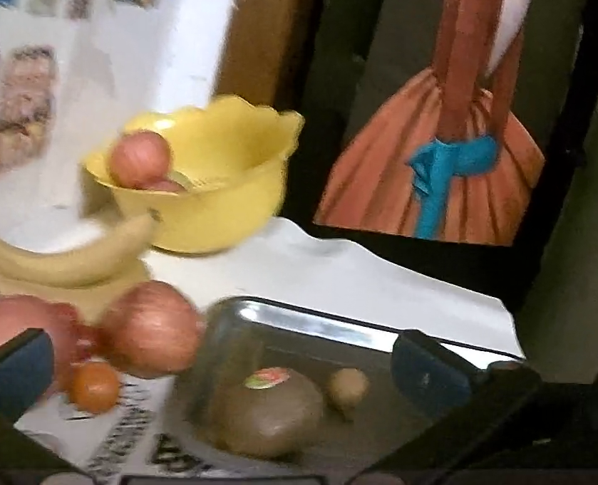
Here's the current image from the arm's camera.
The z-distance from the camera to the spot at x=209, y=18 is 0.640 m.
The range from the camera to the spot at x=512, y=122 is 1.116 m.
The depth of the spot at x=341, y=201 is 1.018 m.
